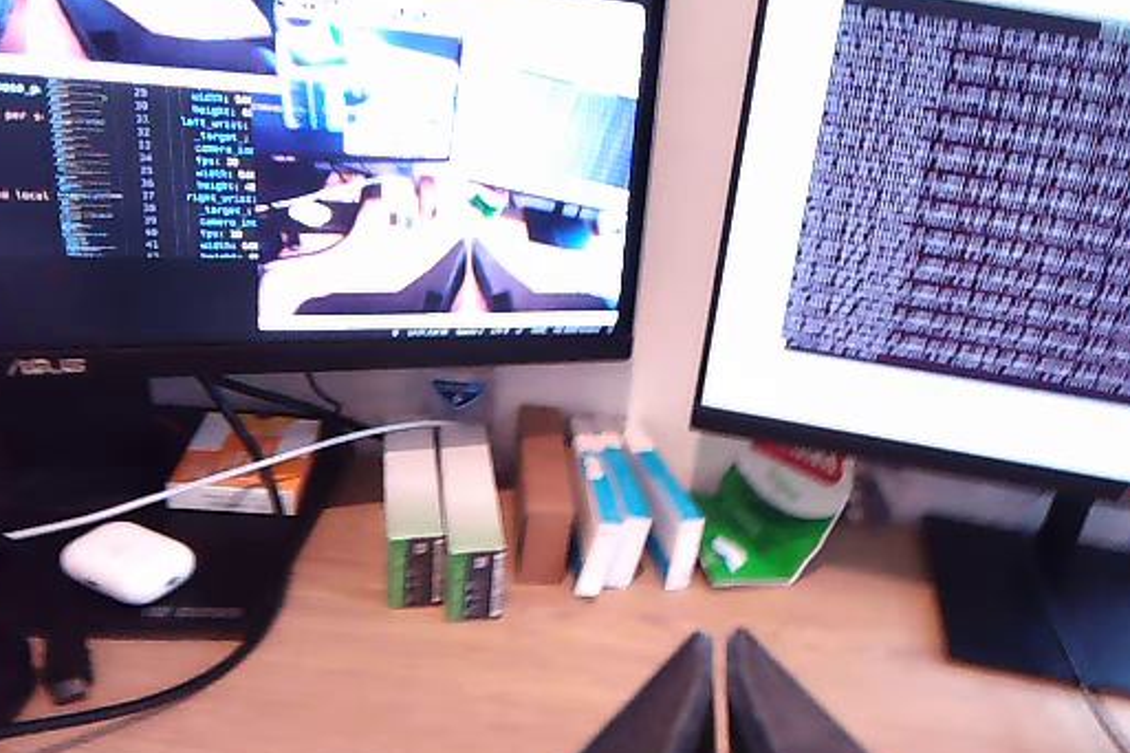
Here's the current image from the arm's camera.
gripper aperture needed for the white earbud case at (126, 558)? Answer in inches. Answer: ~2.4 in
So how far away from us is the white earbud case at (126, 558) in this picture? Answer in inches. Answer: ~21.4 in
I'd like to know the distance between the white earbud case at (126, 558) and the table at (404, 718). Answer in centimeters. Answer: ~18.1 cm
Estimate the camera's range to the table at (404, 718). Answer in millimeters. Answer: ~510 mm
